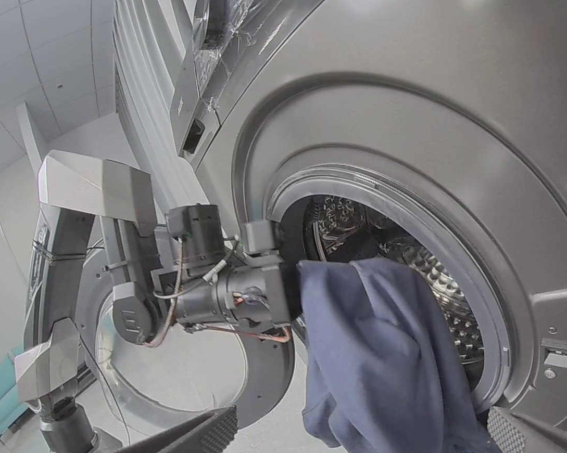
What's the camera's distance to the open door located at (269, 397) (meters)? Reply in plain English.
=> From the lens, the open door located at (269, 397) is about 0.462 meters away.
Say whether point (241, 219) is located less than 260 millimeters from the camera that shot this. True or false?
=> False.
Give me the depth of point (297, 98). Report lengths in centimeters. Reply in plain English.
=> In this image, the depth of point (297, 98) is roughly 20.5 centimeters.
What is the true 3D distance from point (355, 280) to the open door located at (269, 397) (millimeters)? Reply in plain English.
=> Between point (355, 280) and the open door located at (269, 397), the distance is 388 millimeters.
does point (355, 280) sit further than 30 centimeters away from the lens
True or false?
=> False.
